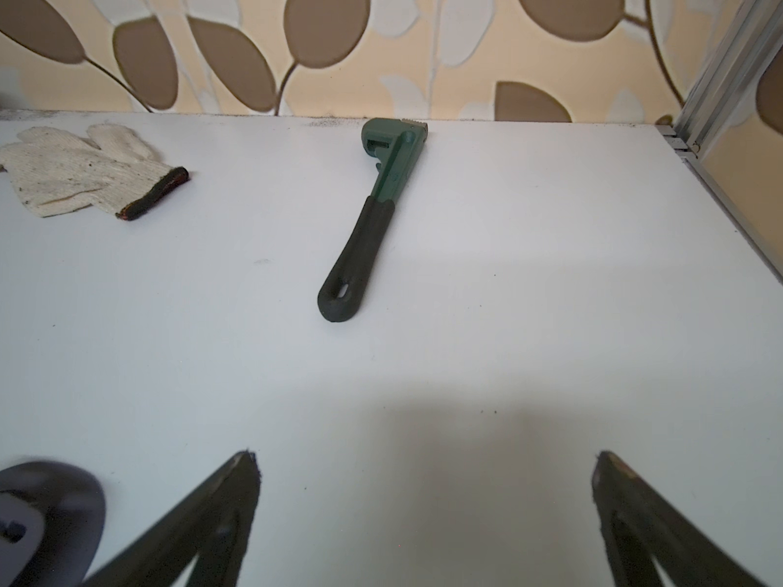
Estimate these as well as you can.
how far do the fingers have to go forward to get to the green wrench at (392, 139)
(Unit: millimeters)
284 millimeters
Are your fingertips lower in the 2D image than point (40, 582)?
no
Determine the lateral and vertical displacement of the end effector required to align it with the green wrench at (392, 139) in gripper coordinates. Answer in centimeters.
left: 3 centimeters, then up: 7 centimeters
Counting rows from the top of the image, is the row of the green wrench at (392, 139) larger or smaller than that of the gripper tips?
smaller
